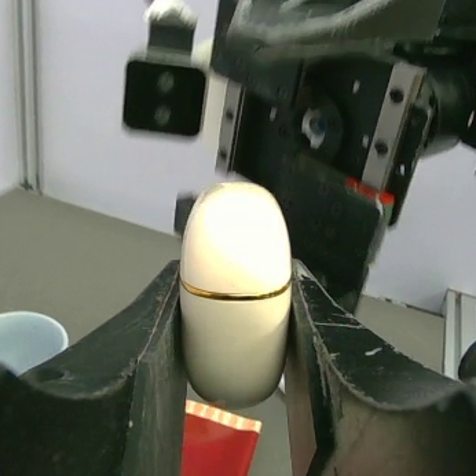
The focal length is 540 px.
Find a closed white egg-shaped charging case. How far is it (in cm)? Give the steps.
Pixel: (231, 289)
Endpoints: (235, 182), (235, 407)
Size in the image = 407 − 182 = 225 px
Actual size ≈ 5.0 cm
Depth = focal length × actual size ÷ size in the image = 540 × 5.0 ÷ 225 = 12.0 cm
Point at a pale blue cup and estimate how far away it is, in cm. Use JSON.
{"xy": [10, 337], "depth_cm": 46.9}
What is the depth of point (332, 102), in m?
0.215
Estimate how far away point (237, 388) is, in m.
0.114
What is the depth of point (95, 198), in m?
0.940
